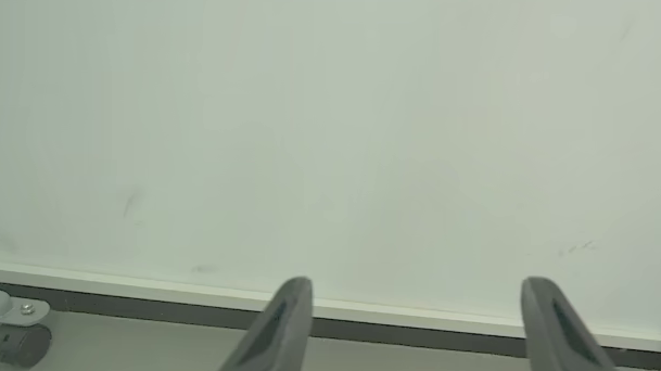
Measure how far point (416,238) and point (74,174) are from each other. (Unit: centimetres) Answer in JSON.
Answer:
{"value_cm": 41.7}
Measure how far point (651,222) and point (611,190) are from each other. (Unit: centimetres) Answer in JSON.
Answer:
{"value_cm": 7.9}
Measure how far point (226,115) and point (166,62) are from each other. (Unit: centimetres) Answer in JSON.
Answer:
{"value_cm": 7.8}
Let me know the depth of point (651,222). (Unit: centimetres) Answer in JSON.
Answer:
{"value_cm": 62.4}
Which one's nearer, point (166,62) or point (74,357)? Answer in JSON.
Answer:
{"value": "point (166,62)"}
Estimate how far from the lens point (226,115) is. (Unit: centimetres) Answer in JSON.
Answer:
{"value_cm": 62.8}
